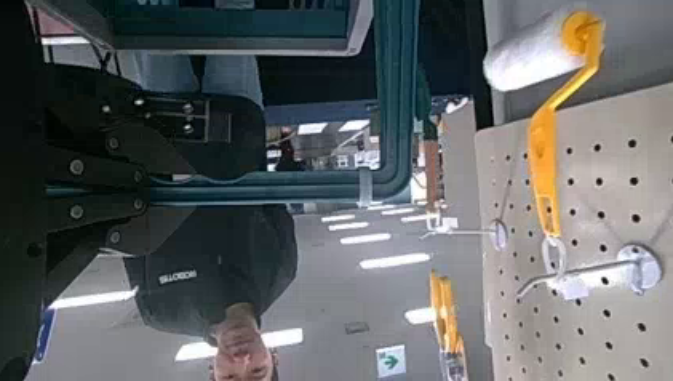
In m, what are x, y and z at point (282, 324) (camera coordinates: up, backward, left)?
(-1.433, -3.692, 0.581)

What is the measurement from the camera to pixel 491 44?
45.2cm

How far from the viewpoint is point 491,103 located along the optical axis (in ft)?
1.533

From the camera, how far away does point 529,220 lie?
0.381 meters

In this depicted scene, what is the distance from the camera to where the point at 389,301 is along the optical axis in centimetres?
390.3

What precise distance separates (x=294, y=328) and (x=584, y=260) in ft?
11.979

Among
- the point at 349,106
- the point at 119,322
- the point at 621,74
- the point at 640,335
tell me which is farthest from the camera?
the point at 119,322

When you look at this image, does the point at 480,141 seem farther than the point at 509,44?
Yes

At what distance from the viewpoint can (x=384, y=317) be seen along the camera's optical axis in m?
3.716

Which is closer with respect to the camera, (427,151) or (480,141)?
(427,151)

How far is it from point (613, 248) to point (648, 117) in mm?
108

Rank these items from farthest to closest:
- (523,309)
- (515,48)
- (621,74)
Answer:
(523,309) > (621,74) > (515,48)

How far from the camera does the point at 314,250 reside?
4637 mm

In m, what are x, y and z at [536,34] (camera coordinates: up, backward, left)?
(0.104, -0.230, -0.133)

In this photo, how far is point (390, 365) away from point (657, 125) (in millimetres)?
3331

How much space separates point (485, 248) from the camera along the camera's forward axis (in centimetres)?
47.4

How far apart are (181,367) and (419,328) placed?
7.755 feet

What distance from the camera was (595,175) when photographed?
297 mm

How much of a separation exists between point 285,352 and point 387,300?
1254 millimetres

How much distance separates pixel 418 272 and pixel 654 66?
4183 mm

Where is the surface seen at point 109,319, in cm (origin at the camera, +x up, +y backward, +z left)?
(-131.5, -349.7, 231.0)

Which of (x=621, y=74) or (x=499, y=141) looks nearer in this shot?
(x=621, y=74)

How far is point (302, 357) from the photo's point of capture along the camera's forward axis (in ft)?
10.994
